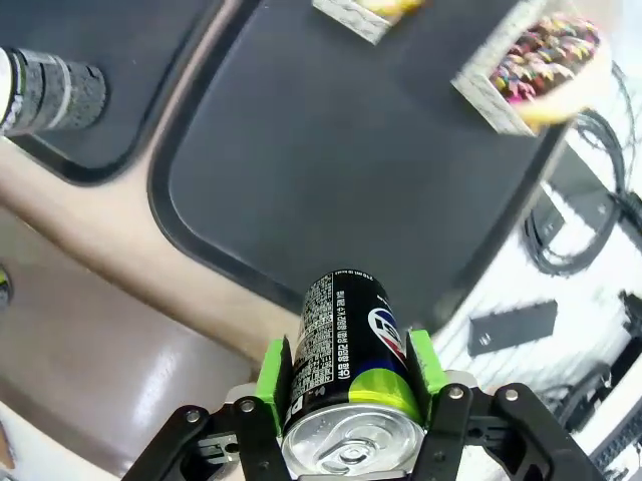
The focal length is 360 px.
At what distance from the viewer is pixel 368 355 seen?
0.114 m

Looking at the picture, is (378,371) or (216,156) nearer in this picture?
(378,371)

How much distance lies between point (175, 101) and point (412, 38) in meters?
0.181

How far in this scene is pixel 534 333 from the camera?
1.626 ft

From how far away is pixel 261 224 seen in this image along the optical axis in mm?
269

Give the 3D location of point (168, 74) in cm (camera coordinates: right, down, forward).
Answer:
(-11.7, -13.5, 22.4)

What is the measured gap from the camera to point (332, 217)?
0.271 m

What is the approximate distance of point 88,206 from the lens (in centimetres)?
25.5

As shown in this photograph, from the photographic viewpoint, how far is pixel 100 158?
0.791 ft

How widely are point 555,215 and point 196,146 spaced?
0.447 meters

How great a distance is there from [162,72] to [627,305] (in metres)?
0.629

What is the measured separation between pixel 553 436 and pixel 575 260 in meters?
0.503

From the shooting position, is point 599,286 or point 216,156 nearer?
point 216,156

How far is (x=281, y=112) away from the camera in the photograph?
0.793ft

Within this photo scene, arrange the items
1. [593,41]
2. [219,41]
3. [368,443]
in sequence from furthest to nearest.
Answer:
[219,41]
[593,41]
[368,443]

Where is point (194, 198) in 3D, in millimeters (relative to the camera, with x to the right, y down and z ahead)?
(-101, -46, 259)

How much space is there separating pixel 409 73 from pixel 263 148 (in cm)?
12.1

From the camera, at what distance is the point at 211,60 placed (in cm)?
22.4

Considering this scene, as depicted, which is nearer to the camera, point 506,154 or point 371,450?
point 371,450

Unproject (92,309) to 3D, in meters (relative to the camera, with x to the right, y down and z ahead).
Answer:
(-0.218, 0.046, 0.284)

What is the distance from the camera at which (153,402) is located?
1.065 feet

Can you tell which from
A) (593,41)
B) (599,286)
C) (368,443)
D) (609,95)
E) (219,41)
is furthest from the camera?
(599,286)

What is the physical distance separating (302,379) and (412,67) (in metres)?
0.228
